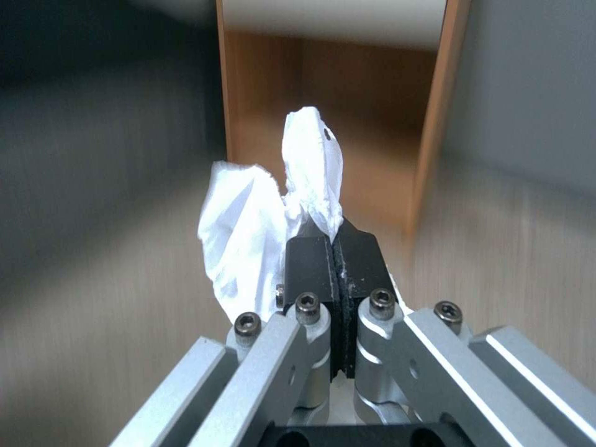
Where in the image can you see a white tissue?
(273, 217)

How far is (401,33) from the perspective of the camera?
1.455 ft

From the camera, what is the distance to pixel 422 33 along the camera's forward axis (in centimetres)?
43.2

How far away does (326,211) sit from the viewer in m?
0.13

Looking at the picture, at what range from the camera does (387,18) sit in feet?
1.46
